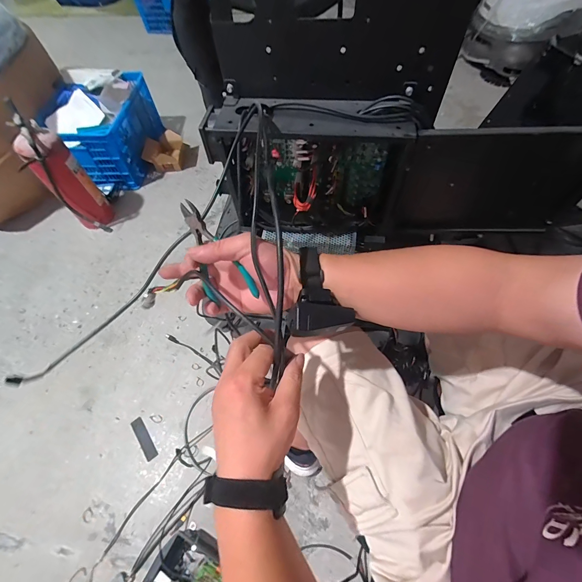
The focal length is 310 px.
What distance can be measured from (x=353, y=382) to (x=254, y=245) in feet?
0.729

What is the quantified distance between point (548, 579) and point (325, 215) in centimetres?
52.3

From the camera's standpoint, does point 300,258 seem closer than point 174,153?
Yes

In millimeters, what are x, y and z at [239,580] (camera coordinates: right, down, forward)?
(-40, 228, 241)

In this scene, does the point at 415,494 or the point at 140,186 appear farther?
the point at 140,186

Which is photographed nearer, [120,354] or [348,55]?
[348,55]

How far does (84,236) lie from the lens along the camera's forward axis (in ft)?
4.035

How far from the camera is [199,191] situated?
4.358 feet

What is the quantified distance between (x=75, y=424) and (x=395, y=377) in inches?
36.56

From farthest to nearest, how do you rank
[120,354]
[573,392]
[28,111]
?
[28,111] → [120,354] → [573,392]

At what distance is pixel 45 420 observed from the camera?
0.890 m

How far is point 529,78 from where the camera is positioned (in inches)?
34.78

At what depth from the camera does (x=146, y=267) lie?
1.148 metres

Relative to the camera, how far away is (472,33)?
1.623 m

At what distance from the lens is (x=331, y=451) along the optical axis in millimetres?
393

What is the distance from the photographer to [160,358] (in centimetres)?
96.9

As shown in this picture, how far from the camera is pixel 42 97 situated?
121.2 centimetres

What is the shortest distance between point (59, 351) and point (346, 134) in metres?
1.083

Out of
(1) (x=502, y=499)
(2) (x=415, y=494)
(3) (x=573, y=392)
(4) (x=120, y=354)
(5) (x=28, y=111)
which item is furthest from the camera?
(5) (x=28, y=111)

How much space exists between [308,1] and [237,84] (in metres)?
0.134

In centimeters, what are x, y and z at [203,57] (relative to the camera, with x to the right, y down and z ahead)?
(-13.1, -35.0, 45.9)

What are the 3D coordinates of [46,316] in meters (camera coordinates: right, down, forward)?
(-0.836, 0.089, 1.050)

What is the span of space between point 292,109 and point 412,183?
0.217 meters
